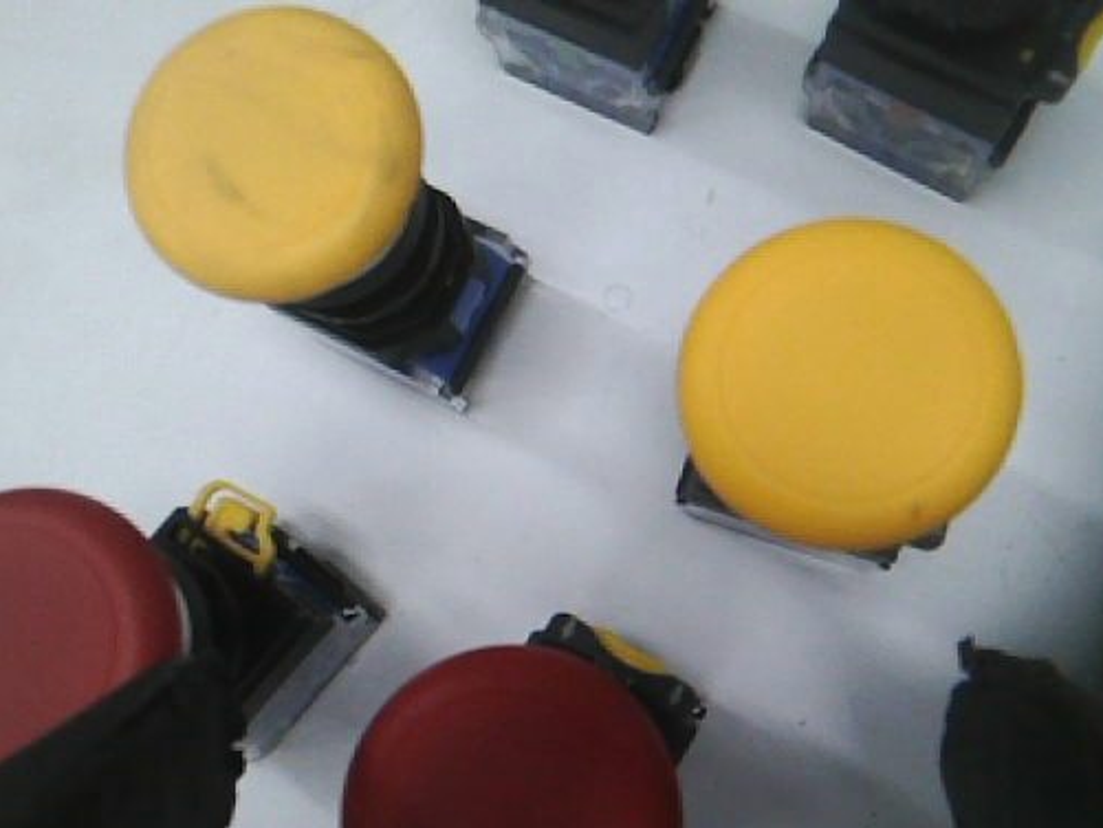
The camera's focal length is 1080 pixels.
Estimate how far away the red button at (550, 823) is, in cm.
12.2
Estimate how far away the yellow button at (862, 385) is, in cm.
11.8
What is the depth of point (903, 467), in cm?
11.8
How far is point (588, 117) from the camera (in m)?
0.208
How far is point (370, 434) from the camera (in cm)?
20.4
